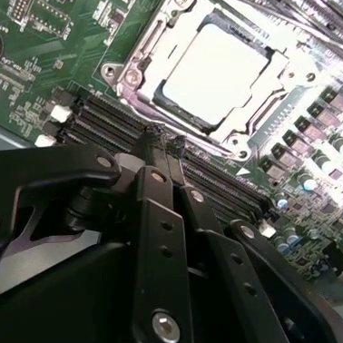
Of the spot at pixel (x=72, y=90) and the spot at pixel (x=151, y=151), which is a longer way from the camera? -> the spot at pixel (x=72, y=90)
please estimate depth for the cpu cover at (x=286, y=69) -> 196 millimeters
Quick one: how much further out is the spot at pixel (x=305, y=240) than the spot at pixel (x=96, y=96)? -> 64 millimeters
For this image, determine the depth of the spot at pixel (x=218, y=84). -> 195 millimeters
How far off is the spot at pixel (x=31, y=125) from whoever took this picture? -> 207 millimeters
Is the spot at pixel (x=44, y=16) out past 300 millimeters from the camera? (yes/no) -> no
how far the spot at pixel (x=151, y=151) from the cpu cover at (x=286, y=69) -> 98 millimeters
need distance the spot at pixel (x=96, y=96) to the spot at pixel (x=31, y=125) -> 44 millimeters
